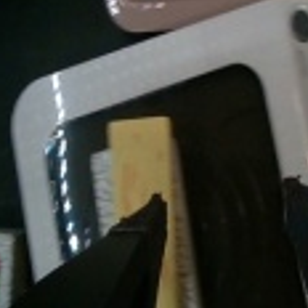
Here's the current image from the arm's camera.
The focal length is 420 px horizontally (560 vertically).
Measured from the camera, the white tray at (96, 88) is 21.9 centimetres away.
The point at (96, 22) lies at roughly 24.9 centimetres from the camera.
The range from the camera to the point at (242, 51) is 20.7 centimetres.
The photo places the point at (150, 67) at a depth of 21.5 centimetres.
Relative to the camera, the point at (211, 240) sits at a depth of 20.9 centimetres.
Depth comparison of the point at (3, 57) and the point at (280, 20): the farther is the point at (3, 57).
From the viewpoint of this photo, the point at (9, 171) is 24.9 centimetres away.
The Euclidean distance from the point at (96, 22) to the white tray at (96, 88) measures 4.4 centimetres.
